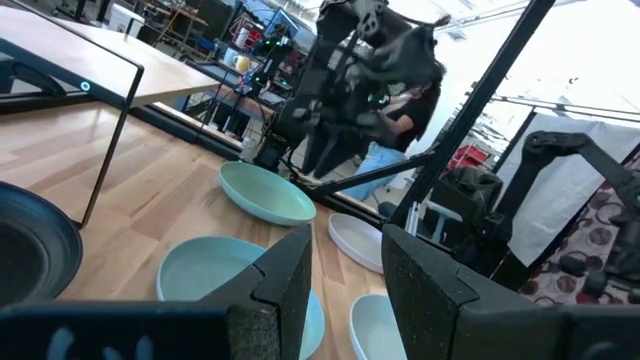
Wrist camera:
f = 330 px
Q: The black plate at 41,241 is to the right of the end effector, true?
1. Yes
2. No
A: 2
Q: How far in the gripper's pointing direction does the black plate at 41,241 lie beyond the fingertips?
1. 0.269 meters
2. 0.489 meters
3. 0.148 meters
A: 3
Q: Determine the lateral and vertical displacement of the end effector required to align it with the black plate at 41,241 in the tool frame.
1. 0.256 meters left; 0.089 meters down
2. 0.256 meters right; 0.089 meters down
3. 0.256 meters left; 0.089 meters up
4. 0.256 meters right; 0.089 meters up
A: 1
